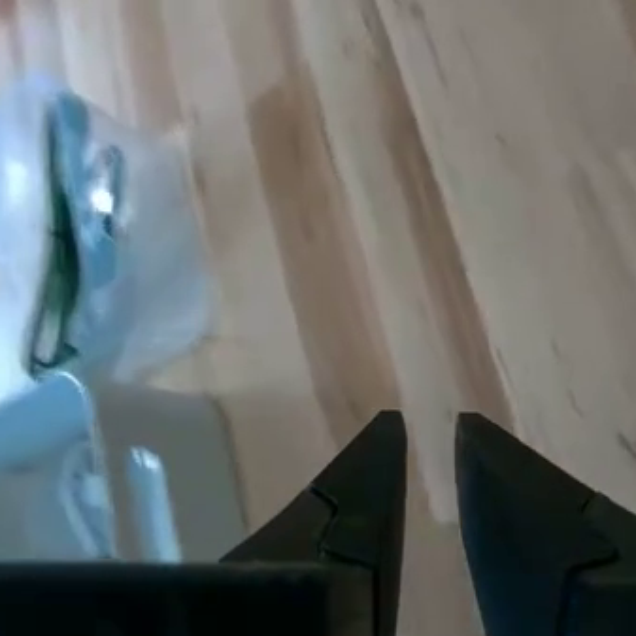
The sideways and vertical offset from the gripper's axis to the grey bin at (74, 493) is 177 millimetres left and 138 millimetres down.
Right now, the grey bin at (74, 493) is 295 millimetres from the gripper tips.
